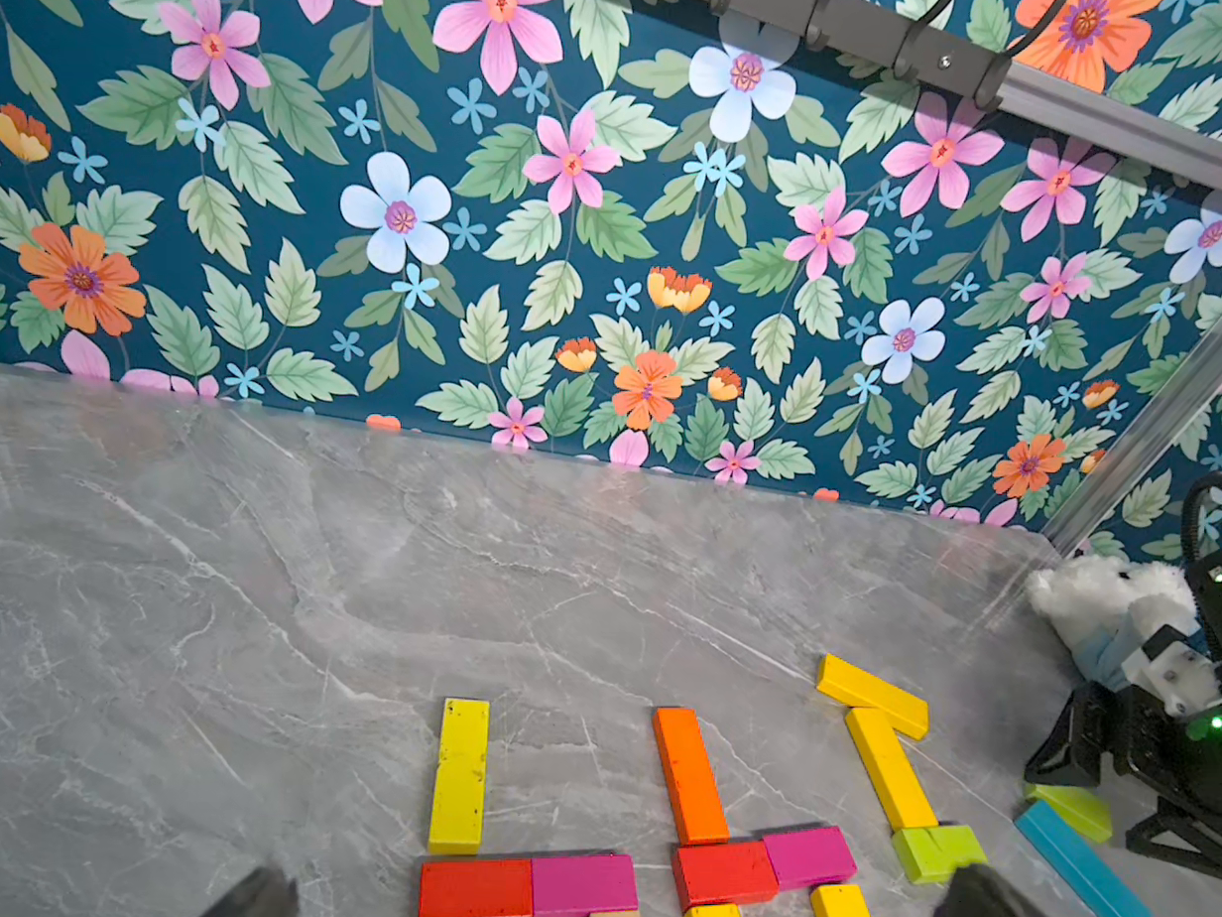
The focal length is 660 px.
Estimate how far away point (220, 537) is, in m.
0.493
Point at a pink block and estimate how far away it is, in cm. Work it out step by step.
Pixel: (581, 886)
Endpoints: (534, 891), (635, 885)
Size in the image = √((635 − 534)² + (891 − 885)²) = 101 px
Actual size ≈ 5.8 cm
Distance from the camera = focal length × actual size / size in the image = 660 × 5.8 / 101 = 37.9 cm
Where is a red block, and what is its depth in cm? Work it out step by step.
Pixel: (469, 891)
Endpoints: (421, 895), (532, 895)
Size in the image = 532 − 421 = 111 px
Actual size ≈ 5.8 cm
Distance from the camera = focal length × actual size / size in the image = 660 × 5.8 / 111 = 34.5 cm
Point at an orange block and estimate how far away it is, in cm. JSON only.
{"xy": [680, 742], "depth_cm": 46.3}
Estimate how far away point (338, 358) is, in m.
0.614
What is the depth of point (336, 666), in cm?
44.4
